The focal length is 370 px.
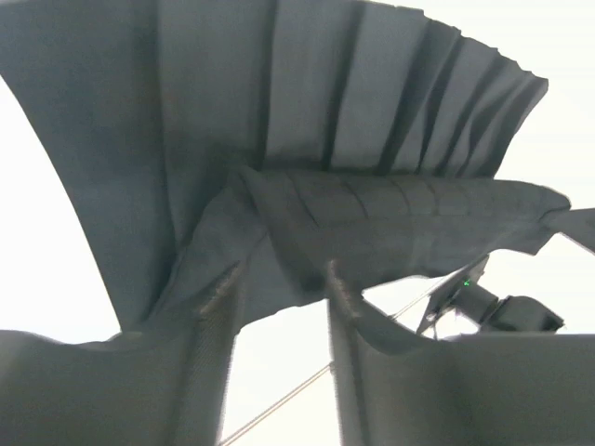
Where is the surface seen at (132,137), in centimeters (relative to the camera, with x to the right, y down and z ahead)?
(-7.5, -4.0, 16.5)

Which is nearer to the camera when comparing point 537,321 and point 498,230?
point 498,230

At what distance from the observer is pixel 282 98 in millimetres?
209

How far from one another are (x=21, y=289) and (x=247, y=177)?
0.398 ft

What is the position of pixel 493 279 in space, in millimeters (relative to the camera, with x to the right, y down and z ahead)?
(398, 107, 737)

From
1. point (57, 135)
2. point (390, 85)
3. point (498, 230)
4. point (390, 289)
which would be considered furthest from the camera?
point (390, 289)

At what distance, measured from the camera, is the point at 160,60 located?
15.7 centimetres

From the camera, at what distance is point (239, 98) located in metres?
0.192

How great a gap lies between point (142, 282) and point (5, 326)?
6.1 cm

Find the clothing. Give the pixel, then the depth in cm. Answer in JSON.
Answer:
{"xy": [325, 139], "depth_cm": 25.1}

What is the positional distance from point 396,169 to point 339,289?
0.216 meters

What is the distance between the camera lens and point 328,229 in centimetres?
24.1

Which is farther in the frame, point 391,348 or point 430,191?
point 430,191

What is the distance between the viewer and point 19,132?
0.134 metres

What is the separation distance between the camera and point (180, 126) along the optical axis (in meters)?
0.178

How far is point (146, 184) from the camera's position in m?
0.179

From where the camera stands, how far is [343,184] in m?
0.259

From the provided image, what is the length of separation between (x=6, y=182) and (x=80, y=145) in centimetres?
3.0
